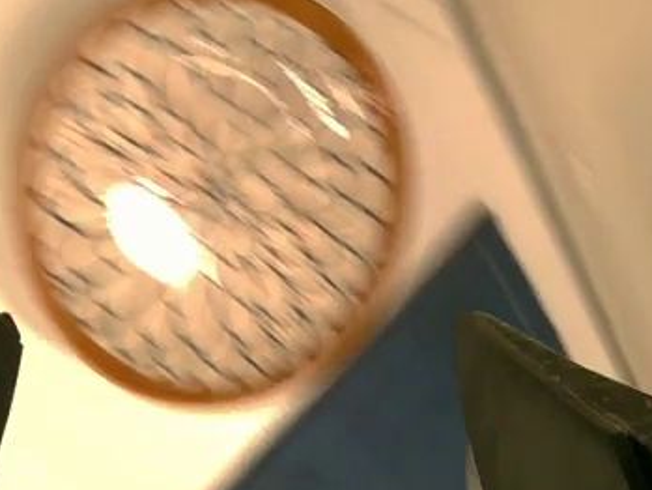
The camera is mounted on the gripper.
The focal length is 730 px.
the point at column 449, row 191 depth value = 46.1 cm.
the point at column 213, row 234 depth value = 36.7 cm.
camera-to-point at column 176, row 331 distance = 35.8 cm.
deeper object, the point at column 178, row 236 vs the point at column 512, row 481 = The point at column 178, row 236.
